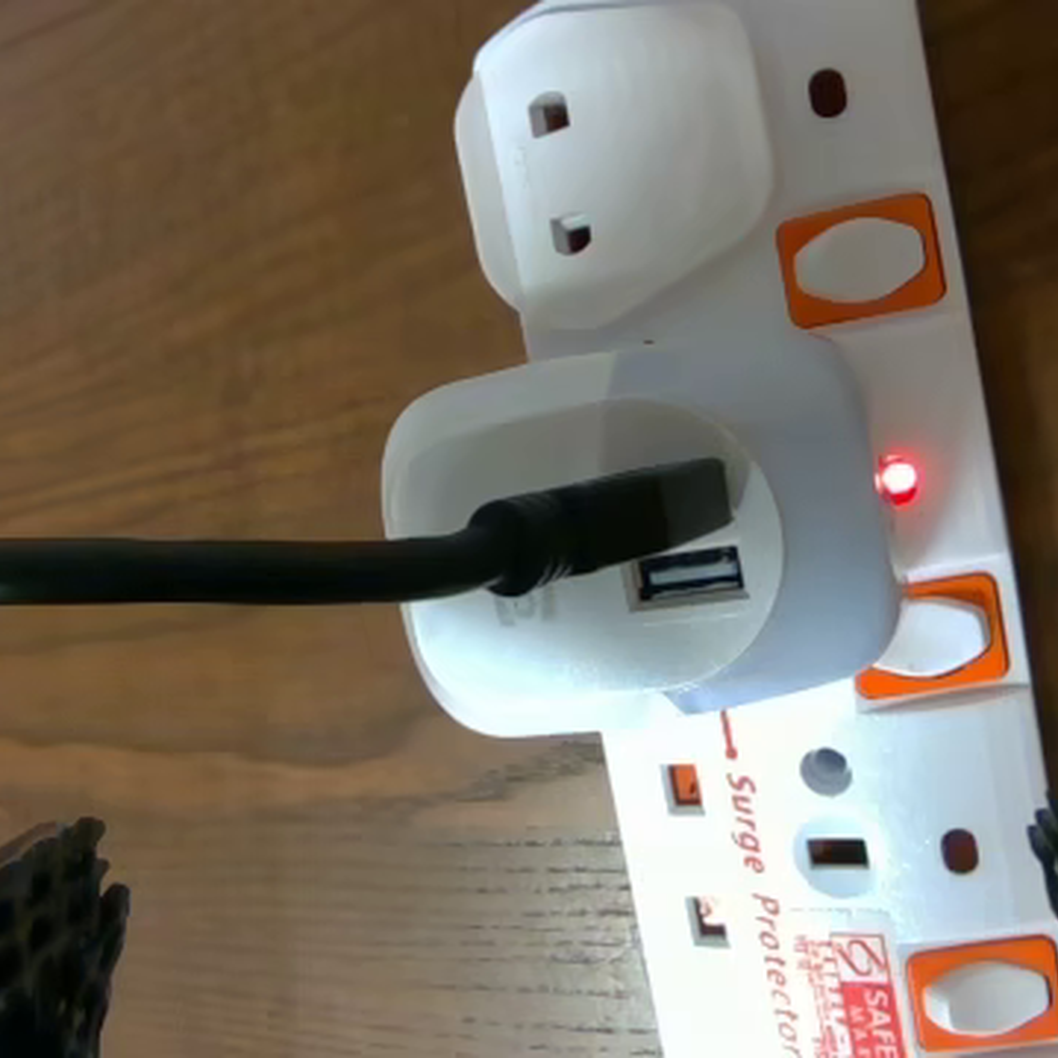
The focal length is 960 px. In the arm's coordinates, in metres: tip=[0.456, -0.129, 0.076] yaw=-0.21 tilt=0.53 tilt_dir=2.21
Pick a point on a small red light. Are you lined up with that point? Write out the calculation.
Small red light: at (906, 483)
Where the gripper would land: (696, 719)
Gap right in the image ≈ 0.029 m
Gap up in the image ≈ 0.038 m
Image right, in the arm's axes = (cos(yaw), sin(yaw)) = (cos(-0.21), sin(-0.21)) = (0.978, -0.208)
Image up, in the arm's axes = (-sin(yaw), cos(yaw)) = (0.208, 0.978)
Move = gap right * image right + gap up * image up = 0.029 * (0.978, -0.208) + 0.038 * (0.208, 0.978) = (0.036, 0.031) m
Target = tip + move = (0.456, -0.129) + (0.036, 0.031) = (0.492, -0.098) m
Distance to move = sqrt(0.036^2 + 0.031^2) = 0.048 m
Lined up (within 0.02 m)? 0.048 >= 0.02, so no
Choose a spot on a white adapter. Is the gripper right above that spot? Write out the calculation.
White adapter: at (742, 618)
Where the gripper would land: (696, 719)
Gap right in the image ≈ 0.014 m
Gap up in the image ≈ 0.022 m
Image right, in the arm's axes = (cos(yaw), sin(yaw)) = (cos(-0.21), sin(-0.21)) = (0.978, -0.208)
Image up, in the arm's axes = (-sin(yaw), cos(yaw)) = (0.208, 0.978)
Move = gap right * image right + gap up * image up = 0.014 * (0.978, -0.208) + 0.022 * (0.208, 0.978) = (0.018, 0.019) m
Target = tip + move = (0.456, -0.129) + (0.018, 0.019) = (0.474, -0.110) m
Distance to move = sqrt(0.018^2 + 0.019^2) = 0.026 m
Lined up (within 0.02 m)? 0.026 >= 0.02, so no
